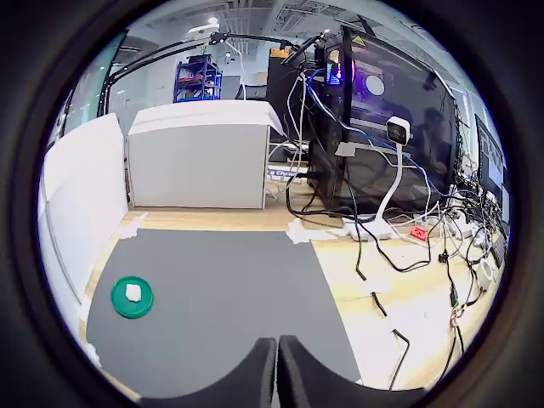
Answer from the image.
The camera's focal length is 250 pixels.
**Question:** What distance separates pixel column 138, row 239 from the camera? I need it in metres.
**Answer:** 0.394 m.

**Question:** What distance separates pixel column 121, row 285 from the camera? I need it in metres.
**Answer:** 0.274 m.

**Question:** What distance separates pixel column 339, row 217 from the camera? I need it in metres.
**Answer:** 0.521 m.

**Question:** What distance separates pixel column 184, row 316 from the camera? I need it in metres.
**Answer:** 0.258 m.

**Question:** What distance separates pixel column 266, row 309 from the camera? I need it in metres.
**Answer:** 0.287 m.

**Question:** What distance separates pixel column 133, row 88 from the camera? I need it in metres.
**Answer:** 2.885 m.

